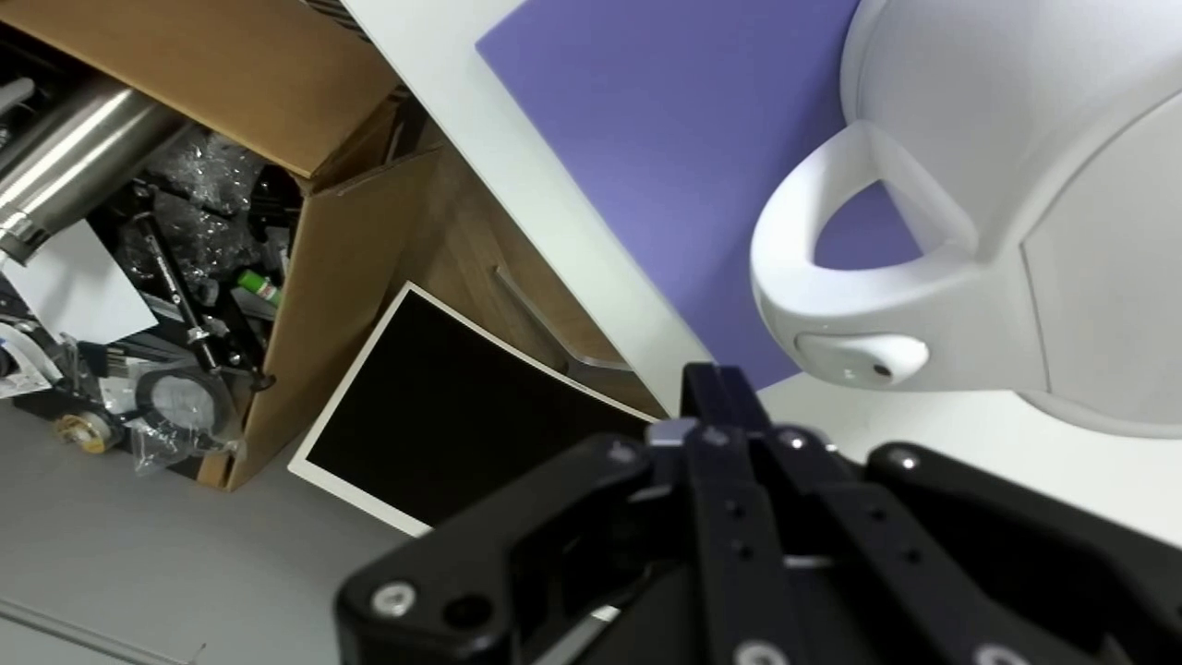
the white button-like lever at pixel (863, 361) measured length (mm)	35
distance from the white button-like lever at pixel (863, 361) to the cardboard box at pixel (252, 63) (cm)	71.1
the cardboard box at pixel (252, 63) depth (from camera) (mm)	688
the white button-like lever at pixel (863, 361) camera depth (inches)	7.5
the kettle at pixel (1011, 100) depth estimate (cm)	17.0
